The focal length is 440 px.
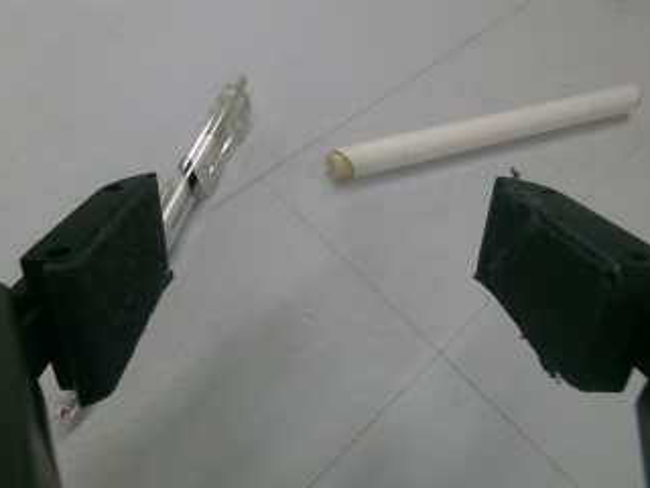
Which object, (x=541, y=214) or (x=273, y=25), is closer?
(x=541, y=214)

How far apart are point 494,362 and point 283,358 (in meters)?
0.068

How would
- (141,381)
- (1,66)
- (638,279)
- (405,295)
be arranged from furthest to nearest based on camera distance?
(1,66)
(405,295)
(141,381)
(638,279)

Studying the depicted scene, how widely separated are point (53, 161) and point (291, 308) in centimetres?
11.2

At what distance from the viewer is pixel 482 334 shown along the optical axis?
5.92 inches

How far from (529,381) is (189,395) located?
106 millimetres

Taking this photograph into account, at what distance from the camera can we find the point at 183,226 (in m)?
0.159

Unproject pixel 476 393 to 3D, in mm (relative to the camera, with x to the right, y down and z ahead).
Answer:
(47, 47, 141)

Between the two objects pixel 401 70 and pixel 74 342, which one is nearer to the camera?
pixel 74 342

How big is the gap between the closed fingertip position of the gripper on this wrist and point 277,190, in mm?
67

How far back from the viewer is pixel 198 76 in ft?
0.650

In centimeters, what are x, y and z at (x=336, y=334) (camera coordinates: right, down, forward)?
(0.3, 3.0, 14.5)

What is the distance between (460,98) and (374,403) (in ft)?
0.470

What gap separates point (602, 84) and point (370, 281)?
162 mm

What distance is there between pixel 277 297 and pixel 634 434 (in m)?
0.117

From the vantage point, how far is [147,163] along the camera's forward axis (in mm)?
171

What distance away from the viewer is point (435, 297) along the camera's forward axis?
6.12 inches

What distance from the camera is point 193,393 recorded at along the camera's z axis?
13.1cm

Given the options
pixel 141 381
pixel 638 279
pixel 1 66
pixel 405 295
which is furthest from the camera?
pixel 1 66

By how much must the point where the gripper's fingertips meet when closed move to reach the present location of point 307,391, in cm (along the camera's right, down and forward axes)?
(-0.3, 5.0, 2.7)

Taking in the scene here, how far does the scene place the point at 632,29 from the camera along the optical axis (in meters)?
0.246

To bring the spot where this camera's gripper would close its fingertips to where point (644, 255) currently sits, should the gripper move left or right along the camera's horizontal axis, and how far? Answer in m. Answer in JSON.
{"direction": "right", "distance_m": 0.054}

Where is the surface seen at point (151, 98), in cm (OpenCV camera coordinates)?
(-7.7, -6.4, 18.9)

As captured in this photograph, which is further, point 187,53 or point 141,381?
point 187,53

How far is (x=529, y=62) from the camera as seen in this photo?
22.4cm

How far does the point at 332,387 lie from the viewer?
137 millimetres

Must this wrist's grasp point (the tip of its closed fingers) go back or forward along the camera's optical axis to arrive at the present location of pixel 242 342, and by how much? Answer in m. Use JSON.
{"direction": "forward", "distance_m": 0.033}
